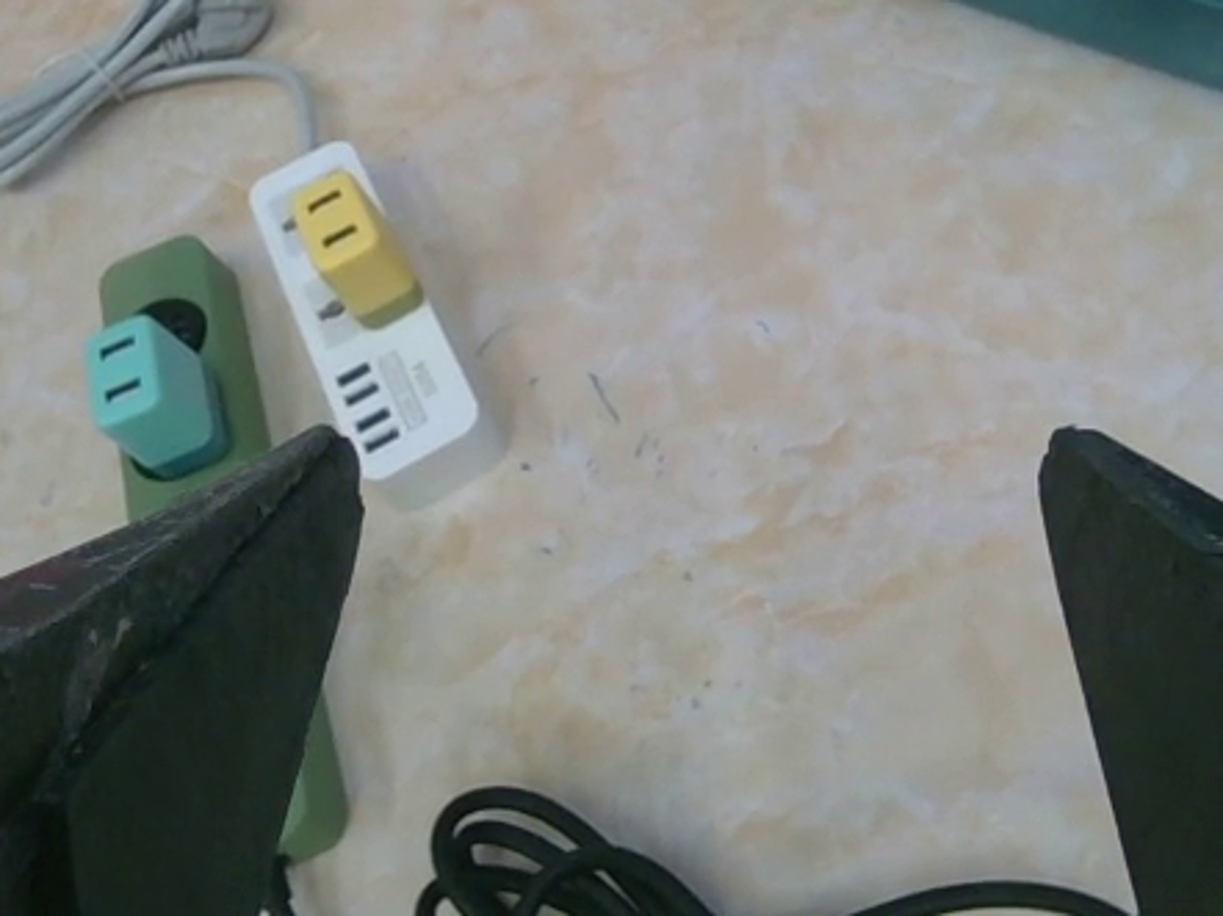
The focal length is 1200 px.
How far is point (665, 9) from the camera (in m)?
0.559
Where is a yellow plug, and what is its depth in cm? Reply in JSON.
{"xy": [336, 217], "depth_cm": 42.5}
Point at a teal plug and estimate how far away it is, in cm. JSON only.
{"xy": [148, 383], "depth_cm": 40.1}
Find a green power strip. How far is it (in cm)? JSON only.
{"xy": [172, 286], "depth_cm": 47.9}
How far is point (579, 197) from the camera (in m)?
0.509
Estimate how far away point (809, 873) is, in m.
0.364
